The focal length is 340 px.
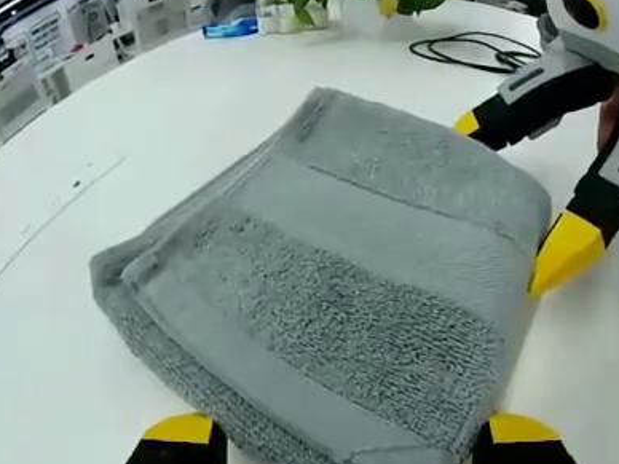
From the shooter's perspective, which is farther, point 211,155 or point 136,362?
point 211,155

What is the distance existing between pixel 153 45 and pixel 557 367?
2.833 meters

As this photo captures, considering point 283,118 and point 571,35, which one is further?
point 283,118

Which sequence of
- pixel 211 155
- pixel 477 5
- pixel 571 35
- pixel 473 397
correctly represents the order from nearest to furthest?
pixel 473 397
pixel 571 35
pixel 211 155
pixel 477 5

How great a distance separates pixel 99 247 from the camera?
0.717 feet

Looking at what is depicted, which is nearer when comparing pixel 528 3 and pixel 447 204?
pixel 447 204

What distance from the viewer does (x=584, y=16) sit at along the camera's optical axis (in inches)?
3.77

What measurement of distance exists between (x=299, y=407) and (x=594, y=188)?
0.148 metres

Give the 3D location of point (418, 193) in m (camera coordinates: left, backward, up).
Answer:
(-0.051, -0.155, 0.019)

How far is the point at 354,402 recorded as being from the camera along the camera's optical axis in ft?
0.309

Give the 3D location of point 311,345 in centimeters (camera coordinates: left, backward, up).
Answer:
(0.0, -11.0, -3.8)

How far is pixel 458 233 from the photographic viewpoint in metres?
0.135

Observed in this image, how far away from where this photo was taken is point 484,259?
0.400 ft

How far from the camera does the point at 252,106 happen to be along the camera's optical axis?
1.130 feet

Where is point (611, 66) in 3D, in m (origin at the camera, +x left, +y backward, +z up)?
(-0.151, -0.107, 0.095)

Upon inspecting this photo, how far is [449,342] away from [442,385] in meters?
0.015

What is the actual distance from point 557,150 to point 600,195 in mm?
180

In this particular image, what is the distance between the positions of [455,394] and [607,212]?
0.100 m

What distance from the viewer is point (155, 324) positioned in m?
0.125

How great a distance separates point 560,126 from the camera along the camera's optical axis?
27.5 cm

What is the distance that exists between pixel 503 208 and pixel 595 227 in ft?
0.163

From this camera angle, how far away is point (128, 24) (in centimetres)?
190.0

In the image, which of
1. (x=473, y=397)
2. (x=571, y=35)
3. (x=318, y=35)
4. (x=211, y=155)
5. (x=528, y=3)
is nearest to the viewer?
(x=473, y=397)
